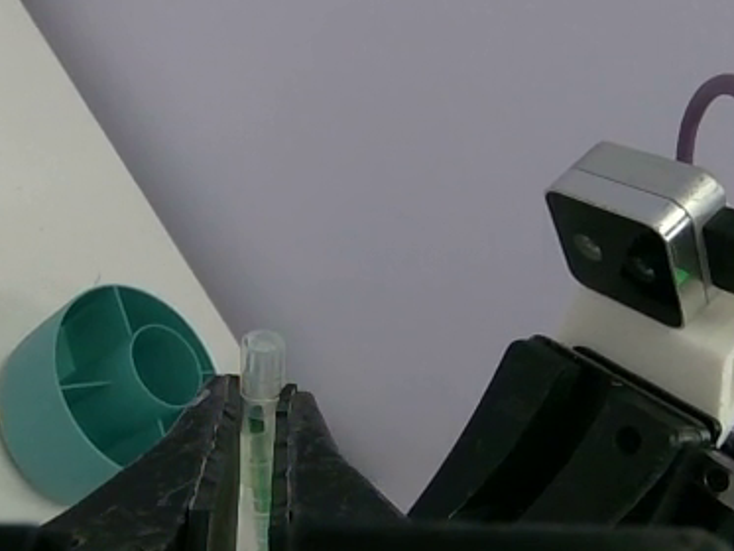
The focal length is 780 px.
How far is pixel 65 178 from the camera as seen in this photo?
69.3 centimetres

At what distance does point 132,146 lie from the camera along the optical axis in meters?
0.815

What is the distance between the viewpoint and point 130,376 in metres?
0.493

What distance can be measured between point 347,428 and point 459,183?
0.291 m

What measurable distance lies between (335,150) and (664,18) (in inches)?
11.59

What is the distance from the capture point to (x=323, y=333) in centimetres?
80.5

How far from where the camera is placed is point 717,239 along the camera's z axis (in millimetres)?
203

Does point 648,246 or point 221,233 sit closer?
point 648,246

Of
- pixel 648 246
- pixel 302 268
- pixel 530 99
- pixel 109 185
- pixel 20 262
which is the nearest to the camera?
pixel 648 246

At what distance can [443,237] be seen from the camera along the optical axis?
73.5 centimetres

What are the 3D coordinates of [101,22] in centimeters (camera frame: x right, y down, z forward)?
(-27.4, -26.1, 78.6)

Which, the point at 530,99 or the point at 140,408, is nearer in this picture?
the point at 140,408

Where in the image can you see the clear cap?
(262, 367)

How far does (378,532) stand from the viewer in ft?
0.112

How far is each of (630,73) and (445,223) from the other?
0.197 metres

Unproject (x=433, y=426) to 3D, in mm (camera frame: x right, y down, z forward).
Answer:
(67, 154, 795)

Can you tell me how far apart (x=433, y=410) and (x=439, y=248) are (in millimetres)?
169

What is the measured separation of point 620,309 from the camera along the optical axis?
0.230m
